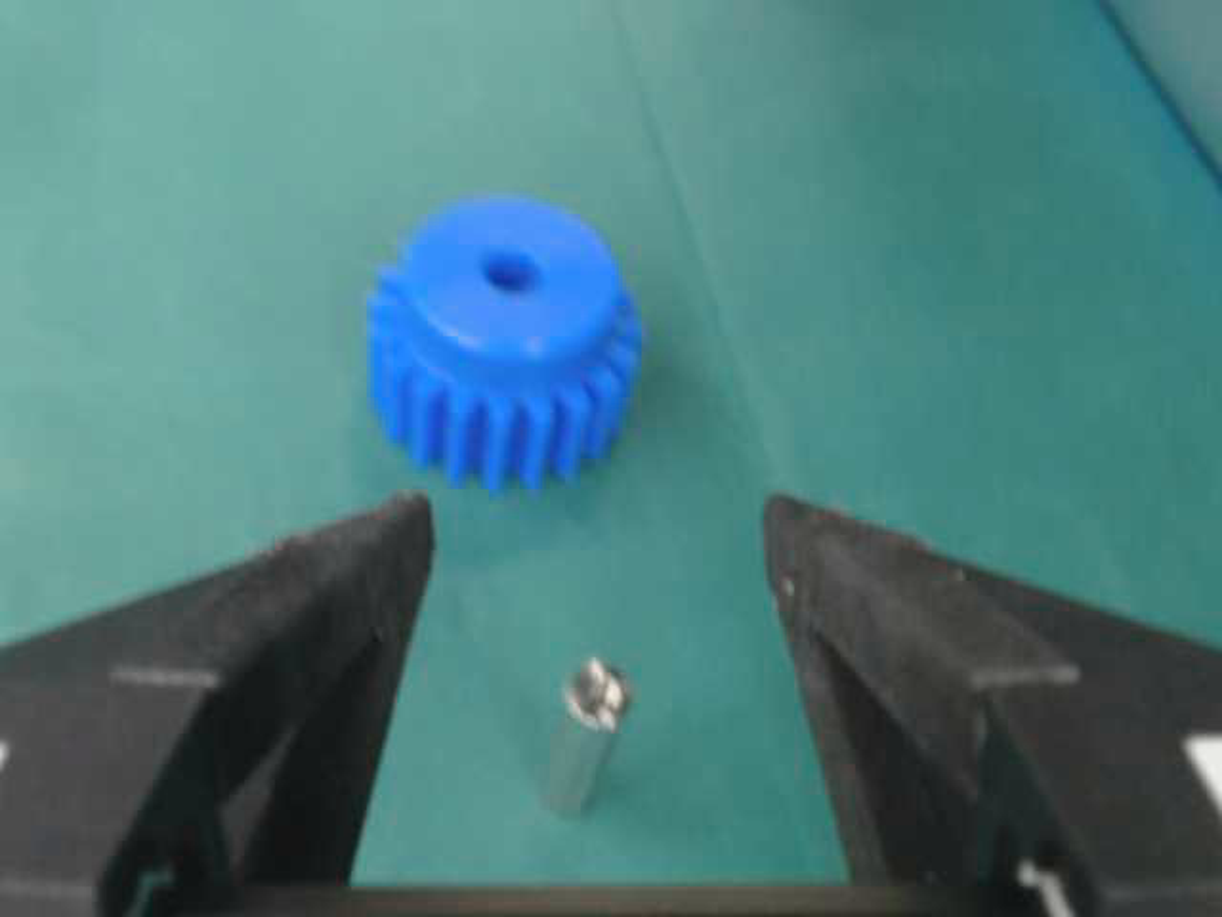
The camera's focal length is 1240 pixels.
10 cm wide hole, the small gear at column 503, row 316 pass or not
(Y/N) Y
